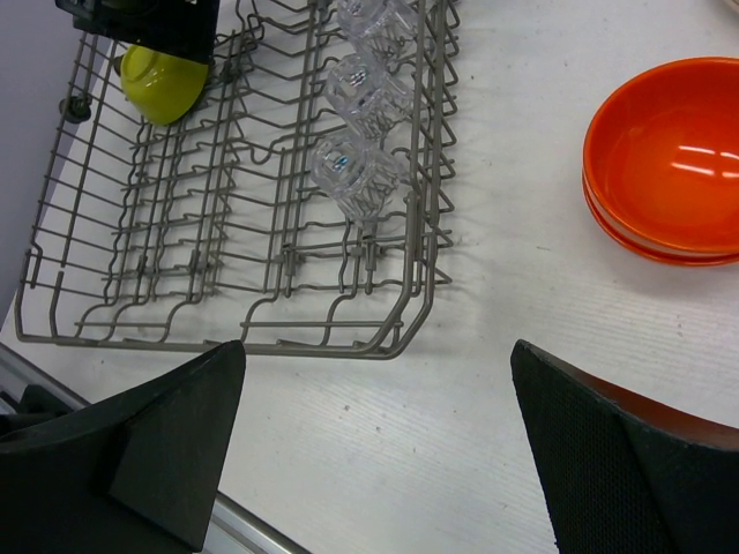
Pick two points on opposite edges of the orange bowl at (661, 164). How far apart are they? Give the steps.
Physical span ~ 10.4 cm
Edge pixels: (661, 66), (661, 255)
Span in the image = 255 - 66 = 189 px
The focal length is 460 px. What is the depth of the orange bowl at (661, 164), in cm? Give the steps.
Distance = focal length * physical span / span in the image = 460 * 10.4 / 189 = 25.3 cm
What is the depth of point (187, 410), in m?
0.108
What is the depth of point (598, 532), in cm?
9.3
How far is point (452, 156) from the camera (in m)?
0.366
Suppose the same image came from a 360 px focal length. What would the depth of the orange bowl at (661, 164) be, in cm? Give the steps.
Distance = focal length * physical span / span in the image = 360 * 10.4 / 189 = 19.8 cm
